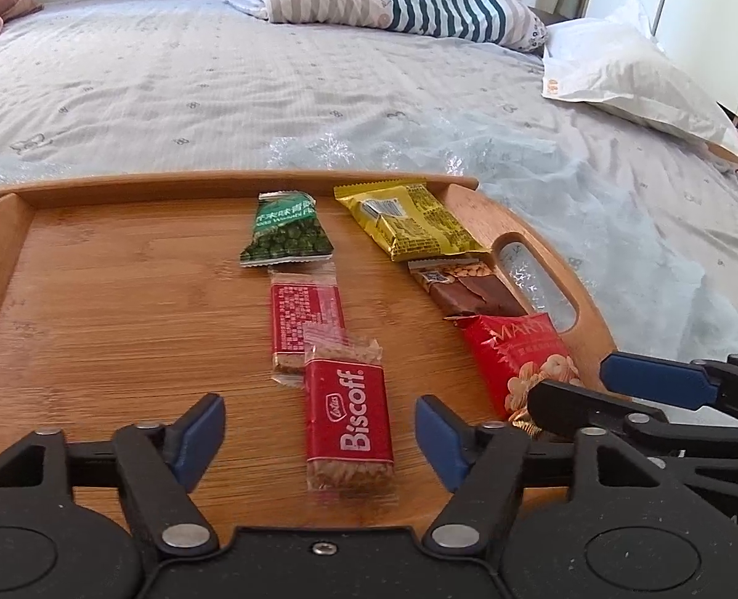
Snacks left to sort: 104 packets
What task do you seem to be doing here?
I seem to be picking up or sorting small wrapped snacks on a tray.
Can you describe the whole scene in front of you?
A wooden tray with a cut-out handle sits in front of a bed with light patterned bedding. Several small wrapped snacks in red, green, yellow and brown packaging lie on the tray. Black gripper fingers with blue tips reach in from the bottom and right of the view.
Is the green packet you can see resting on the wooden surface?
Yes, it is.
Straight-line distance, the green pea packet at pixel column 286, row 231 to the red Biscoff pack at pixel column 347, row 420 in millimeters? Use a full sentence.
As the crow flies, the green pea packet at pixel column 286, row 231 to the red Biscoff pack at pixel column 347, row 420 is 119 millimeters.
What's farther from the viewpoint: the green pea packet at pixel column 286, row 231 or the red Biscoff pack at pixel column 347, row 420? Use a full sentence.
For the green pea packet at pixel column 286, row 231 versus the red Biscoff pack at pixel column 347, row 420, the deeper object is the green pea packet.
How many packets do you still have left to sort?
104 packets
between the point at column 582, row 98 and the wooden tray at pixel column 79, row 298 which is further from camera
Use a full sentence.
Given the point at column 582, row 98 and the wooden tray at pixel column 79, row 298, the farther one from the lens is the point at column 582, row 98.
